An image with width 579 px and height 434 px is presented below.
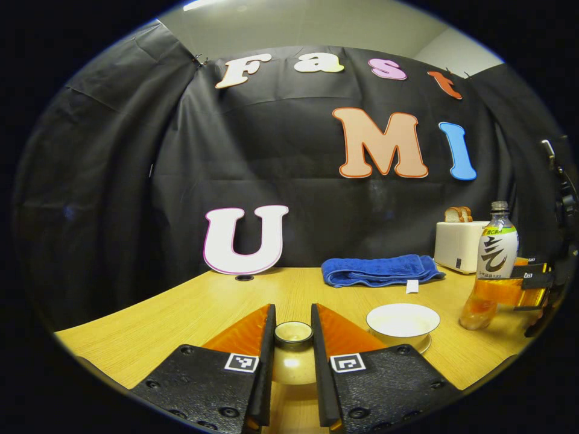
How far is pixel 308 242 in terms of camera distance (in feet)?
2.292

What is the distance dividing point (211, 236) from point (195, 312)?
39.0cm

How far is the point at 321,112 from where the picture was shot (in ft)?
2.182

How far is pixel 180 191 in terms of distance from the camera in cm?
64.0

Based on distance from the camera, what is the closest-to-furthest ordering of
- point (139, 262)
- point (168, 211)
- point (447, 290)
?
point (447, 290)
point (139, 262)
point (168, 211)

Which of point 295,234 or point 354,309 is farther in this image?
point 295,234

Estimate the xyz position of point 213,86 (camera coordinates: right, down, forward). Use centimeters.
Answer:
(-39.9, -76.7, 72.5)

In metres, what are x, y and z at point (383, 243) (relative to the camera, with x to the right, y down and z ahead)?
(0.352, 0.114, 0.653)

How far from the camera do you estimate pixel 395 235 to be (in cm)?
64.7

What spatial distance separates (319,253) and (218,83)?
106.4 centimetres

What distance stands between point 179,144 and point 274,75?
0.586 metres

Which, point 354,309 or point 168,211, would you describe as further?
point 168,211

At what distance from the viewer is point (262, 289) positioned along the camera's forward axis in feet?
1.486

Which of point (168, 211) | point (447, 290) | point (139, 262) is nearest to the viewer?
point (447, 290)

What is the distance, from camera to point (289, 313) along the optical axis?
31.3 centimetres

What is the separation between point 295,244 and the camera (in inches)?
27.66

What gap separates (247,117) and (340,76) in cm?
51.3

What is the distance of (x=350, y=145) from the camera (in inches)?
25.67

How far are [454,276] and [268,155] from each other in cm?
79.8

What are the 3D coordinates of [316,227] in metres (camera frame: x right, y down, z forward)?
(0.099, 0.043, 0.691)

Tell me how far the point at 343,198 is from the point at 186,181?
23.62 inches

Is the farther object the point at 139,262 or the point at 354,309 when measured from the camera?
the point at 139,262

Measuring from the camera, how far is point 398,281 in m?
0.405
